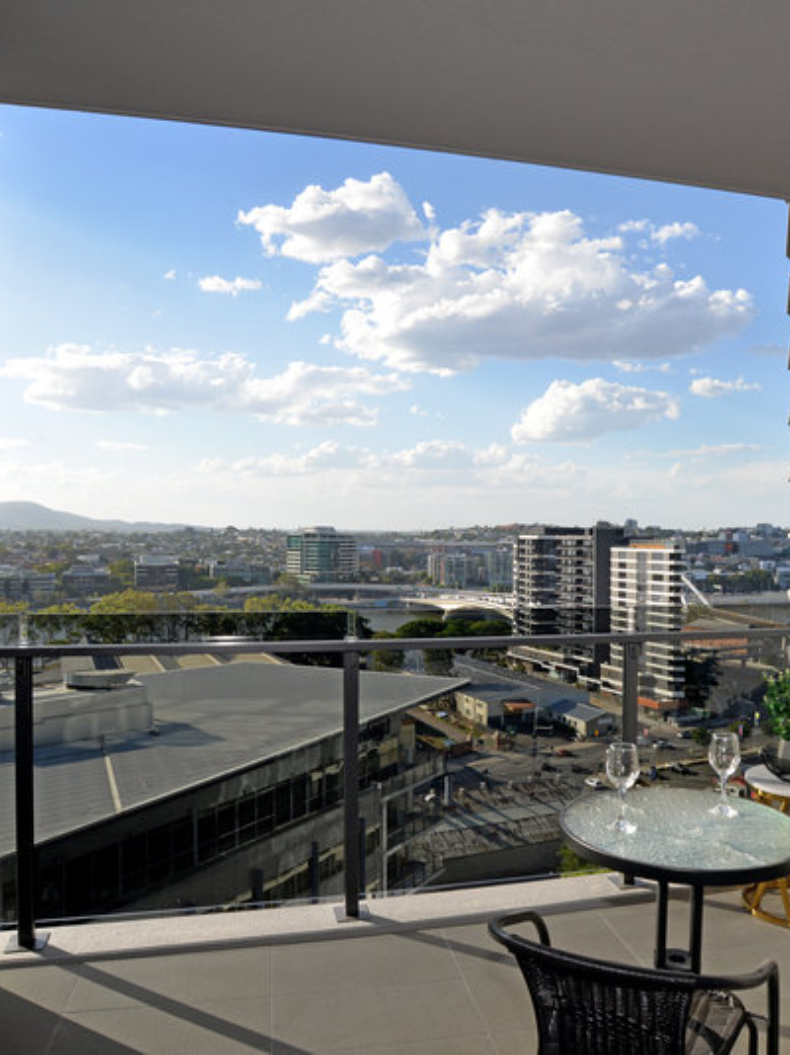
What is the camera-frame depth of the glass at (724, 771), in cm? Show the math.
Opposite edges: (725, 729), (725, 816)
Real size across the view: about 24.6 cm
Size in pixels = 816 - 729 = 87 px
Focal length: about 790 px
Depth = focal length * real size / size in pixels = 790 * 24.6 / 87 = 223.4 cm
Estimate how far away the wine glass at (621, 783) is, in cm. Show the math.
Opposite edges: (621, 741), (621, 833)
Real size across the view: about 24.3 cm
Size in pixels = 833 - 741 = 92 px
Depth = focal length * real size / size in pixels = 790 * 24.3 / 92 = 208.7 cm
